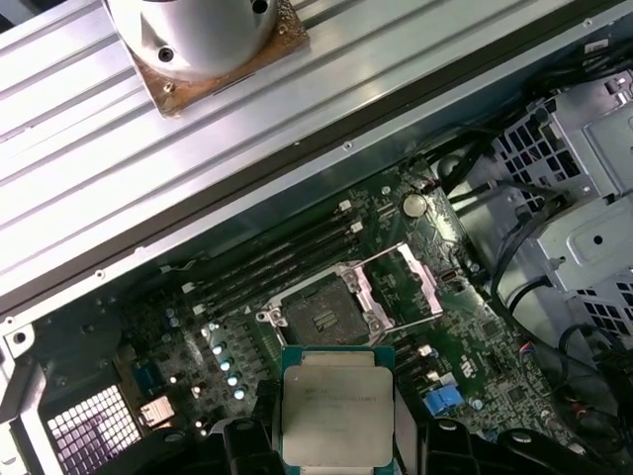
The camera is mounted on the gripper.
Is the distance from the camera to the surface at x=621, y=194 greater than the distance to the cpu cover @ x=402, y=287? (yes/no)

No

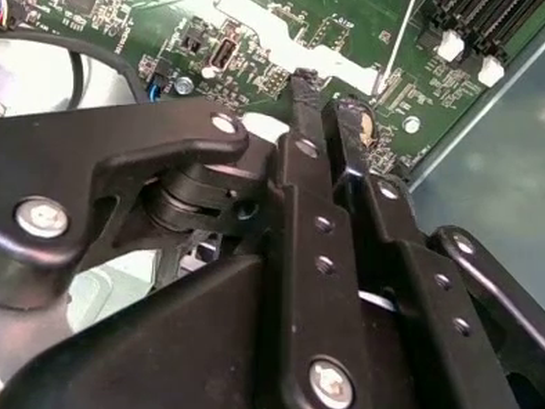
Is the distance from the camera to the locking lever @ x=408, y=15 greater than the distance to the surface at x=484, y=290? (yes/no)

Yes

